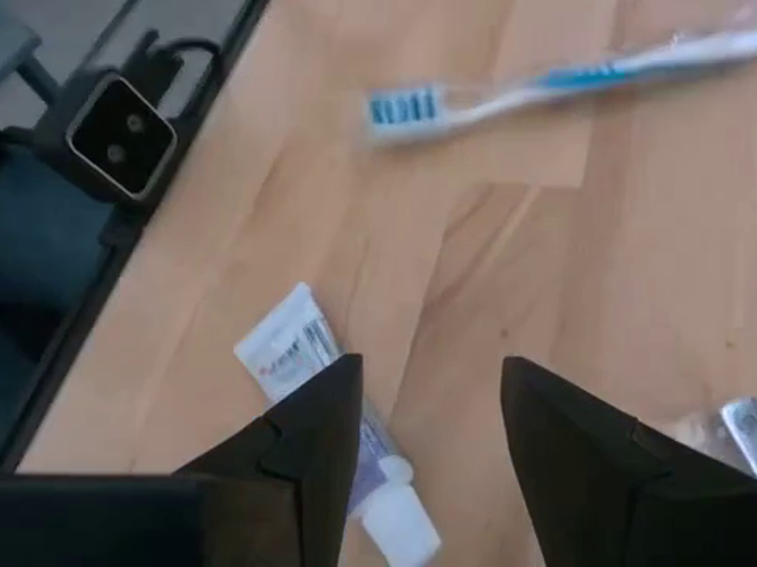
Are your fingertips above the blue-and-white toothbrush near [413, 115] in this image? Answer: no
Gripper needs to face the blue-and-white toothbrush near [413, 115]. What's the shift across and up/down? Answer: left by 0.3 cm; up by 4.8 cm
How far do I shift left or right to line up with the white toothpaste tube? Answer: left by 4.7 cm
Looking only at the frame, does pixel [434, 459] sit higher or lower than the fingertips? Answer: lower
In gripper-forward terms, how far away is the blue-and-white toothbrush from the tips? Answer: 12.4 cm
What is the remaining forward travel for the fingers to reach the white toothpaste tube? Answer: 6.0 cm
